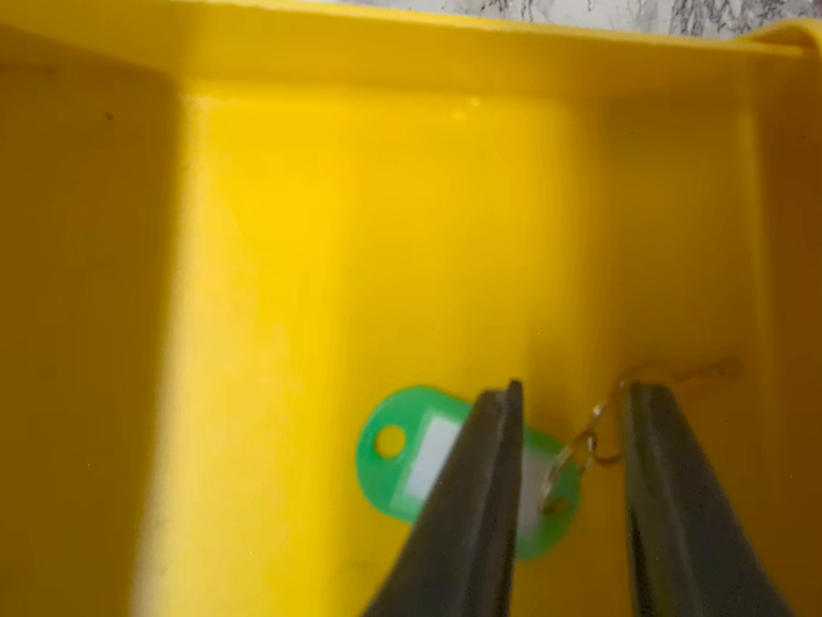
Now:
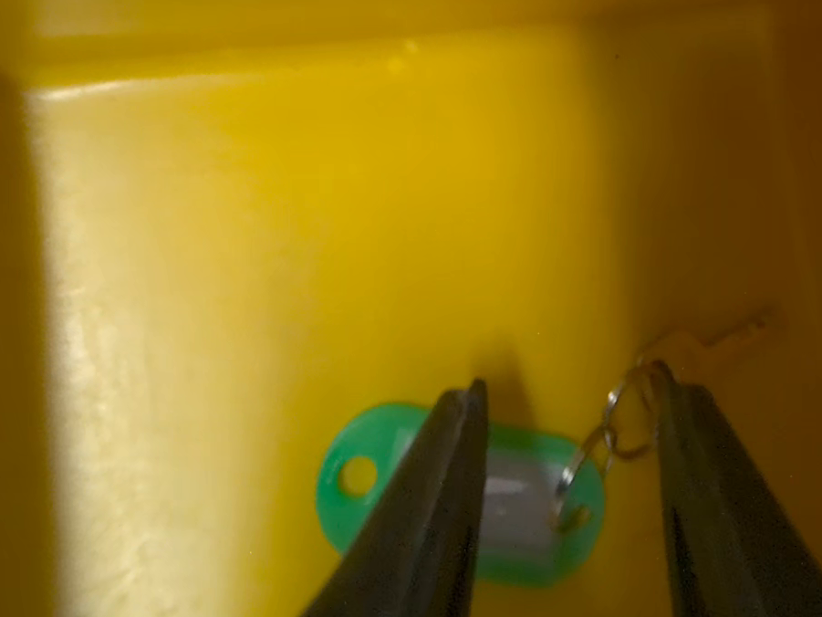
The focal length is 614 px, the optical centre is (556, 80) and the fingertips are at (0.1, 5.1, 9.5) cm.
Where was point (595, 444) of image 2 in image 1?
[578, 446]
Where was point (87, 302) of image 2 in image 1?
[203, 268]
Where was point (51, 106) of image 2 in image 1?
[199, 108]
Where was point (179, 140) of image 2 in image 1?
[289, 148]
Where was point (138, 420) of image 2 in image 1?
[229, 369]
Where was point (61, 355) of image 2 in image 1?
[179, 308]
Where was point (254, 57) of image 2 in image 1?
[357, 96]
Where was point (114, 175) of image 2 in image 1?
[237, 169]
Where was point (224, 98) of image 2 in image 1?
[328, 122]
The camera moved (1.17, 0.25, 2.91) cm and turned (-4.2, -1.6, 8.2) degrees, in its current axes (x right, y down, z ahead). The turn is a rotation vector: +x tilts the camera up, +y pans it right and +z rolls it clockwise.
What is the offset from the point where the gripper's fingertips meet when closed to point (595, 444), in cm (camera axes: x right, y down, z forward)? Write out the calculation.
Match in image 1: (578, 446)
Lens distortion: small
Corrected for the turn = (578, 446) rotated by (4.2, 1.6, -8.2) degrees = (641, 381)
Parallax in y = 381 - 444 = -63 px
Pixels from centre = 381 - 80 = 301 px
Depth = (focal length × move down - pixels from centre × move ahead) / parallax = (614 × 0.25 - 301 × 2.91) / (-63) = (153.5 - 875.91) / (-63) = -722.41 / (-63) = 11.5 cm
Right of the camera ≈ 0.7 cm
Down from the camera ≈ 6.4 cm
Offset = (right, down, depth) - fingertips = (0.7, 6.4, 11.5) - (0.1, 5.1, 9.5) = (0.6, 1.3, 2.0) cm
Would the fingertips close on that exact spot? no
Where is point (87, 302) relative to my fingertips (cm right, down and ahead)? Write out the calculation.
Match in image 1: (203, 268)
Lens distortion: small
Corrected for the turn = (203, 268) rotated by (4.2, 1.6, -8.2) degrees = (259, 263)
Parallax in x = 259 - 87 = 172 px
Pixels from centre = 259 - 556 = -297 px
Depth = (focal length × move right - pixels from centre × move ahead) / parallax = (614 × 1.17 - (-297) × 2.91) / 172 = (718.38 - (-864.27)) / 172 = 1582.65 / 172 = 9.2 cm
Right of the camera ≈ -7.1 cm
Down from the camera ≈ 3.1 cm
Offset = (right, down, depth) - fingertips = (-7.1, 3.1, 9.2) - (0.1, 5.1, 9.5) = (-7.2, -2.0, -0.3) cm
Would the fingertips close on that exact spot? no
